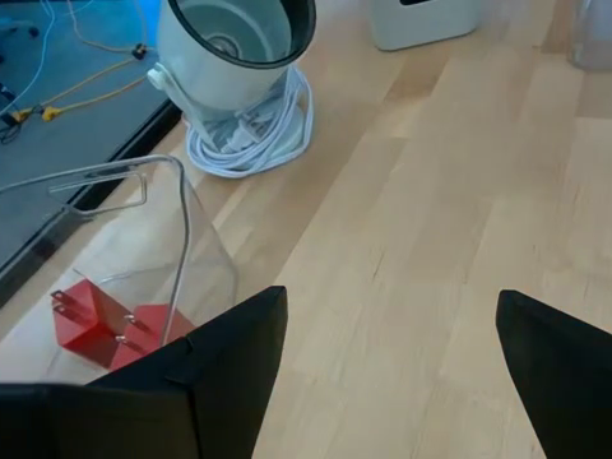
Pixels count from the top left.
- How far does the red block at x=88, y=314 sit to either side of the jaws? Answer in a sentence.
- To line the gripper up with the red block at x=88, y=314, it needs to move 18.2 cm left.
- How far away along the pointing direction is the red block at x=88, y=314 from the gripper fingertips? Answer in a sentence.
- In the gripper's forward direction, the gap from the tips to the red block at x=88, y=314 measures 13.6 cm.
- Do the fingers need to come up or go down in the wrist cam's view to aim at the red block at x=88, y=314? Answer in a sentence.
- To be aimed dead at the red block at x=88, y=314, I should move in my camera view down.
